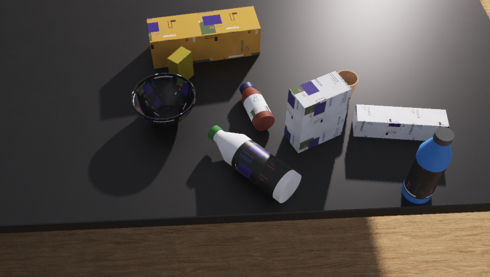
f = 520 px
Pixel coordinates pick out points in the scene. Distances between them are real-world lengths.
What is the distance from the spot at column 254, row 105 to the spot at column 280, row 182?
20 cm.
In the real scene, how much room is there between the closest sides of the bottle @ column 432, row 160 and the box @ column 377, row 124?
9 cm.
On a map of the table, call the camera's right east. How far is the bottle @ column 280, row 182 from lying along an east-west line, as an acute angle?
42°.
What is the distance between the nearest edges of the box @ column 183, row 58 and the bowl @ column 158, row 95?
2 cm.
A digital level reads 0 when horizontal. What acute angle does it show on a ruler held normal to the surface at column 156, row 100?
45°.
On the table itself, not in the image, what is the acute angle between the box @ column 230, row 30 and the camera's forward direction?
78°.
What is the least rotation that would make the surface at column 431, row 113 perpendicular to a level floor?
90°.
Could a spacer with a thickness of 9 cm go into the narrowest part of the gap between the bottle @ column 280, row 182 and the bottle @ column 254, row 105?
No.
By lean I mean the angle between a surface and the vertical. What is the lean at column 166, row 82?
25°.
